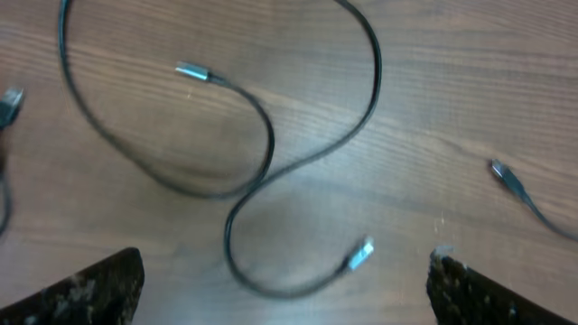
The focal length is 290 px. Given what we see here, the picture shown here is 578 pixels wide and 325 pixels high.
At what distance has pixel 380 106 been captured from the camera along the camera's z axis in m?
0.284

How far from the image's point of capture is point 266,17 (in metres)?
0.276

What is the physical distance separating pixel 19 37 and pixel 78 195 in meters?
0.149

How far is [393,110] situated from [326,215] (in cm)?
12.1

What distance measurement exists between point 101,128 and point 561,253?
468mm

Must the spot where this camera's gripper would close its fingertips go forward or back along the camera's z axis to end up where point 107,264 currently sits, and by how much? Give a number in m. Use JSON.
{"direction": "back", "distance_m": 0.017}

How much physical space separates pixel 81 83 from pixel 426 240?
0.357 metres

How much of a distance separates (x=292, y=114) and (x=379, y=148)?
0.299 feet

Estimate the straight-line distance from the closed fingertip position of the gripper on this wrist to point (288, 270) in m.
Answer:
0.194

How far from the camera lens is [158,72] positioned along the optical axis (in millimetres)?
268

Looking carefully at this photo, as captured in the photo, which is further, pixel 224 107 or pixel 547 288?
pixel 547 288

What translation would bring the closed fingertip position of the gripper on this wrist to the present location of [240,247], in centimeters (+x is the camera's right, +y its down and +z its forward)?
(-4.5, 4.5, 17.8)

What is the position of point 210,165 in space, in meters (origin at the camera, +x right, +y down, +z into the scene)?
(-0.073, 0.002, 0.271)

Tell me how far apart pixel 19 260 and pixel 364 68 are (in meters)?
0.361

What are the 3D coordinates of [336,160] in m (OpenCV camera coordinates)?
(0.044, -0.003, 0.281)

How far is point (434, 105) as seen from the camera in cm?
28.9

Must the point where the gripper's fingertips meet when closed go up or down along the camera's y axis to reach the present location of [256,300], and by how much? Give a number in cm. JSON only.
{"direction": "down", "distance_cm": 9.5}

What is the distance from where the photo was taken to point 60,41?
10.21 inches

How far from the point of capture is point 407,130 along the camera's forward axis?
0.940ft

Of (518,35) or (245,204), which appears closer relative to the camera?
(245,204)

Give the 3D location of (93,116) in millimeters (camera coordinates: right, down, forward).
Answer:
(-178, -42, 263)

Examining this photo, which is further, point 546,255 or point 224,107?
point 546,255

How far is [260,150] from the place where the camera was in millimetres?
275

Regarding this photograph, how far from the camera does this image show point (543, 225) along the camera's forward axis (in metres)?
0.298

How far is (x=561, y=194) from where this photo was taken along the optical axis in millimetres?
299
